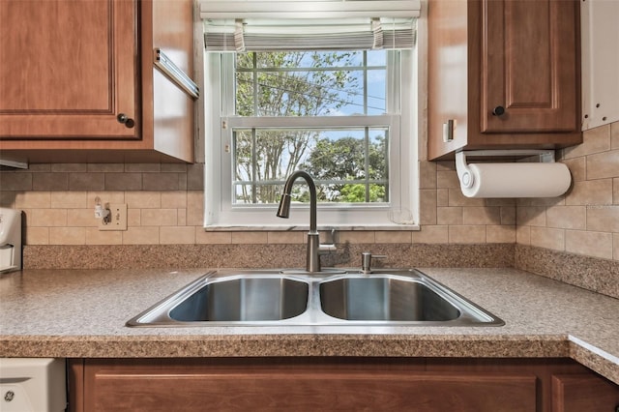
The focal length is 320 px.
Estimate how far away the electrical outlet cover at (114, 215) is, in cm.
131.9
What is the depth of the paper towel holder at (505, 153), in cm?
111.1
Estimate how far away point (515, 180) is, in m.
1.04
